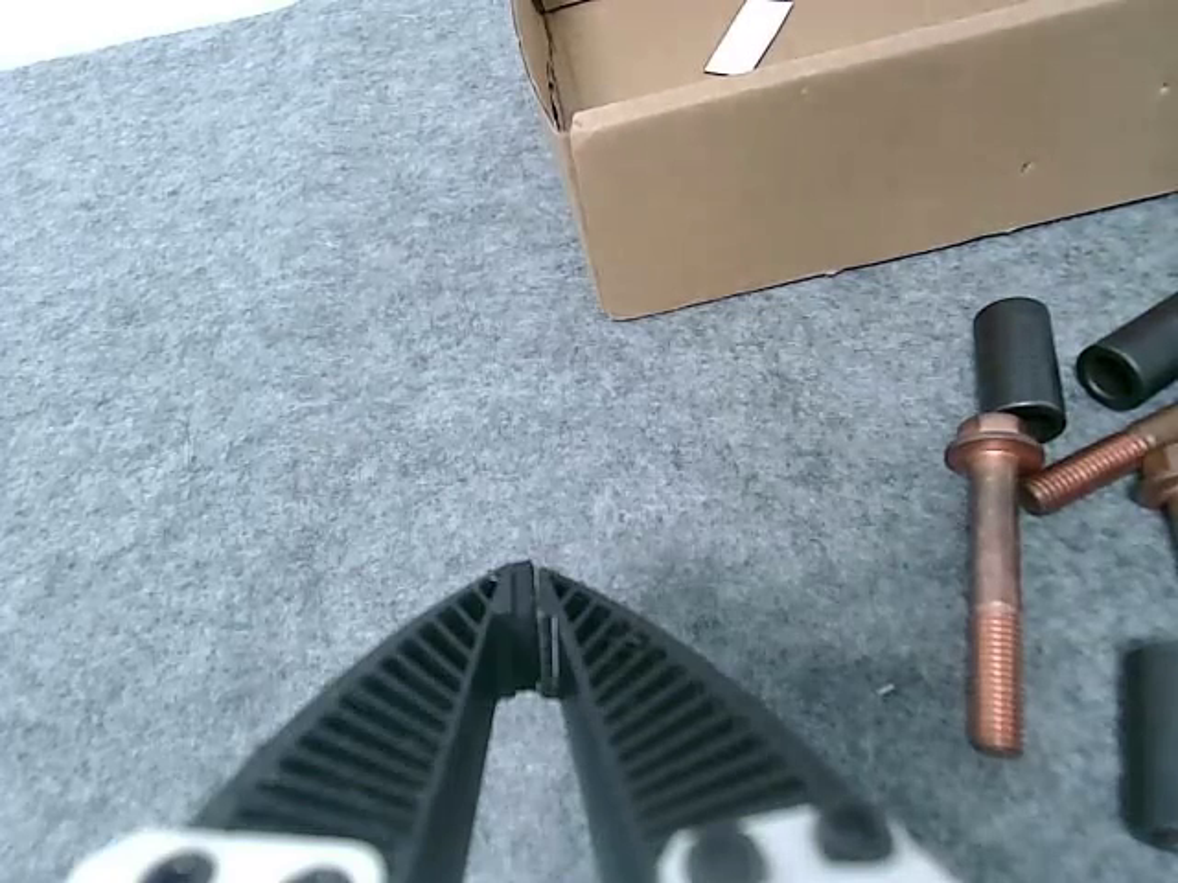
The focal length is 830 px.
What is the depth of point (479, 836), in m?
0.17
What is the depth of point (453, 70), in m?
0.33
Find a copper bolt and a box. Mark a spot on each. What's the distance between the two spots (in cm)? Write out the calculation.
Copper bolt: at (991, 449), depth ≈ 18.8 cm
Box: at (897, 127), depth ≈ 20.1 cm
Offset in the image plane ≈ 7.9 cm
Depth offset = 20.1 − 18.8 = 1.3 cm
Distance = √(offset in the image plane² + depth offset²) = √(7.9² + 1.3²) = 8.0 cm
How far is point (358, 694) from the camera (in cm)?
9.5
